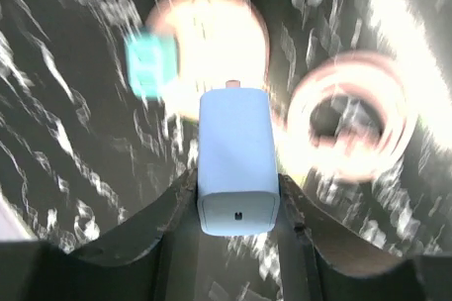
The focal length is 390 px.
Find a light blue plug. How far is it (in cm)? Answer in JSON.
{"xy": [239, 159], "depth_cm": 12.5}
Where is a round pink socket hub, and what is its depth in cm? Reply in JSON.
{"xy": [210, 45], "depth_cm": 30.6}
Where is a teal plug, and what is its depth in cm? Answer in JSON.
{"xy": [147, 66], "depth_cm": 27.2}
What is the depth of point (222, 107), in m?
0.137
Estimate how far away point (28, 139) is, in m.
0.396
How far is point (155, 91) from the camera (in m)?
0.278
